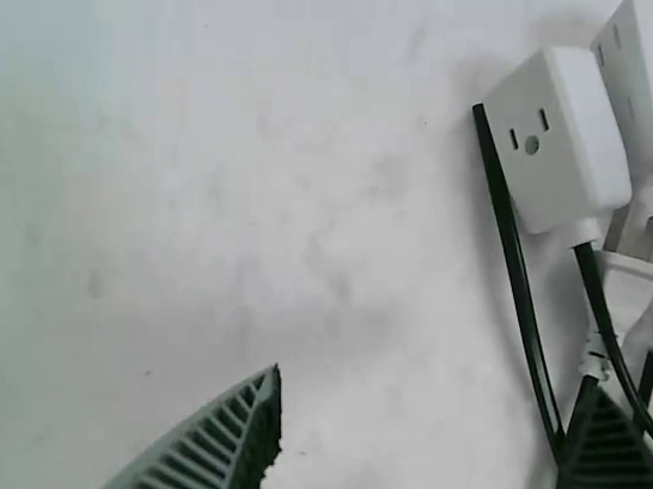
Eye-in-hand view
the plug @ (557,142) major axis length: 0.050 m
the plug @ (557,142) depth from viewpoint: 0.141 m
